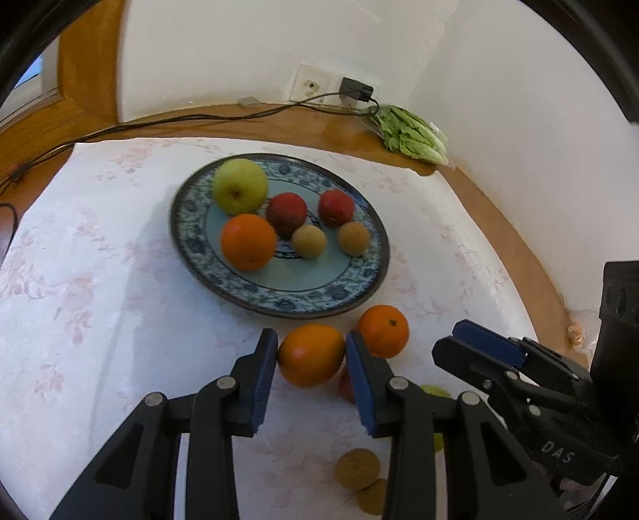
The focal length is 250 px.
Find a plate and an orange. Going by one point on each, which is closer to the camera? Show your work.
Plate: at (362, 294), depth ≈ 16.3 cm
Orange: at (310, 360), depth ≈ 10.9 cm
Depths: 10.9 < 16.3
Answer: orange
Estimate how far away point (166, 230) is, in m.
0.161
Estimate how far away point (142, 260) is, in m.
0.142
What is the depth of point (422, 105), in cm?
55.0
